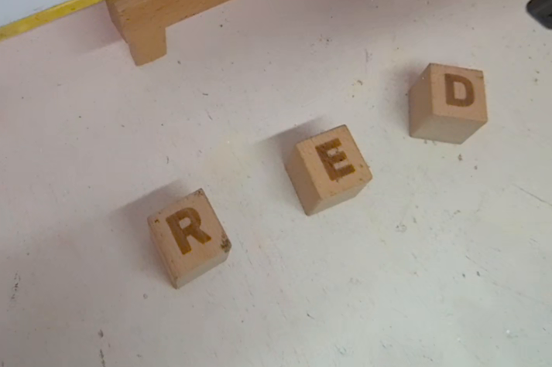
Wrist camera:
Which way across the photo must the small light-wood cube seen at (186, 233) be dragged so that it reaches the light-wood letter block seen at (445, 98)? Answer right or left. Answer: Right.
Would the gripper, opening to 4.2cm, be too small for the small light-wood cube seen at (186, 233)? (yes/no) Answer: No.
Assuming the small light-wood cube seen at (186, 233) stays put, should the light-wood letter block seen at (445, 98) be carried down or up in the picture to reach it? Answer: Down.
